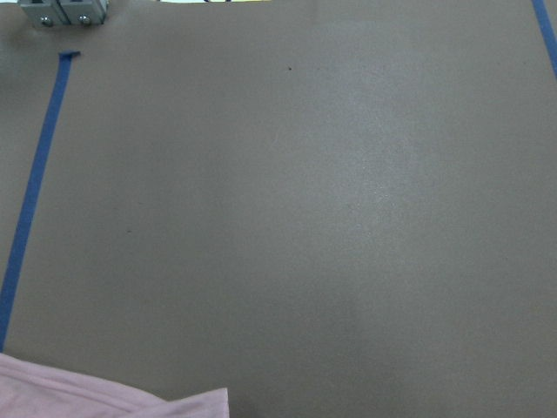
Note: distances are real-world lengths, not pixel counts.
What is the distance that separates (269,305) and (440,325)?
0.11 m

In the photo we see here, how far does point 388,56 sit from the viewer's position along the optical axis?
1.088 ft

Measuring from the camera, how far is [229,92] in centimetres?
32.1

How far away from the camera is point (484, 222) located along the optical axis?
0.895 feet

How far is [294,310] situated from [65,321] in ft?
0.47

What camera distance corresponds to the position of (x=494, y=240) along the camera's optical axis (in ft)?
0.88

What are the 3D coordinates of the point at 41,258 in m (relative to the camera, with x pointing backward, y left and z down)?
(-0.270, 0.160, 0.034)

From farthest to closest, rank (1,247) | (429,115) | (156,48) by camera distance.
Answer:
(156,48) → (429,115) → (1,247)

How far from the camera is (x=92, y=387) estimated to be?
0.24 meters

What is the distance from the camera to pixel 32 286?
26.3 centimetres

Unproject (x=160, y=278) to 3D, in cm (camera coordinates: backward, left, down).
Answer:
(-26.3, 7.8, 4.6)

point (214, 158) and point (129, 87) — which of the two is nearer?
point (214, 158)

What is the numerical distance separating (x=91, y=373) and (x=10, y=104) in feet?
0.73

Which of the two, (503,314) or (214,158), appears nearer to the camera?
(503,314)

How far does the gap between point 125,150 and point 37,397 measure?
0.17m

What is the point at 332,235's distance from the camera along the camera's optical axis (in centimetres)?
27.1

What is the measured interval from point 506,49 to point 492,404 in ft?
0.89

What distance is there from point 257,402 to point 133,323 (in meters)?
0.09

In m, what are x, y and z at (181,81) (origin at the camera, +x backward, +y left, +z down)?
(-0.326, 0.080, -0.102)

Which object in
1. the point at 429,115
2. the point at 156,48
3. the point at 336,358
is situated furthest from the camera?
the point at 156,48

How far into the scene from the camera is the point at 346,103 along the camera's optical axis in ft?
1.03

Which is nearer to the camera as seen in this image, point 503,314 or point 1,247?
point 503,314

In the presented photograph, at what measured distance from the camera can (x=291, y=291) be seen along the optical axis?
257mm
